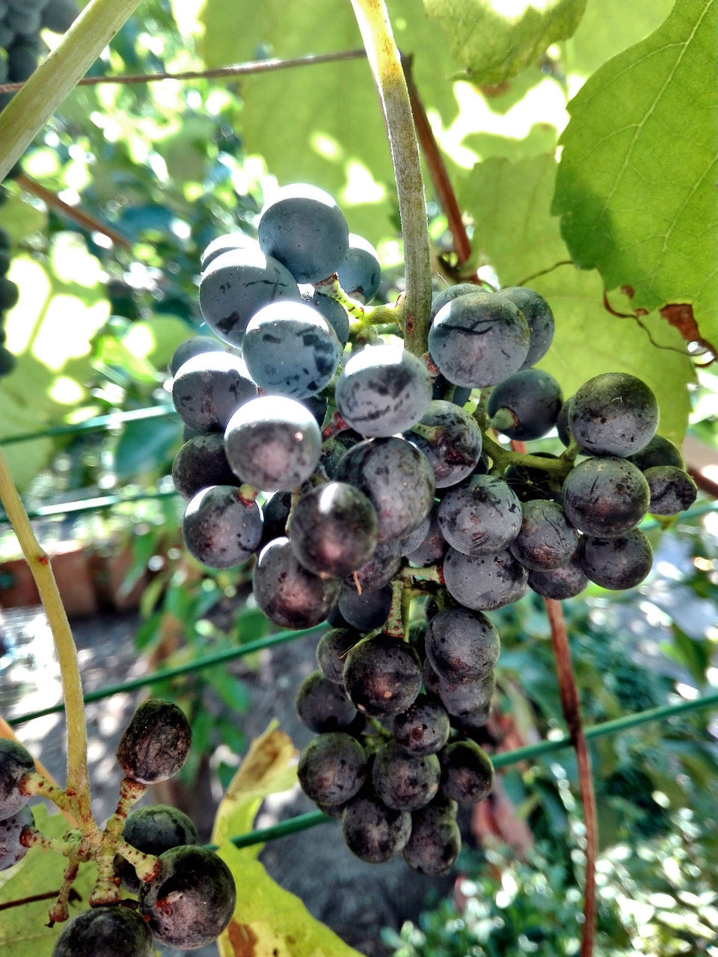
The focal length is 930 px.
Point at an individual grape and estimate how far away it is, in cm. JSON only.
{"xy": [390, 482], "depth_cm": 13.2}
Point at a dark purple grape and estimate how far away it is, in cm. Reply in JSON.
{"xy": [479, 339], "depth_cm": 14.4}
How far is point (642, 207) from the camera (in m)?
0.182
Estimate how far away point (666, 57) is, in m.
0.176
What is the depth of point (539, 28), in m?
0.189
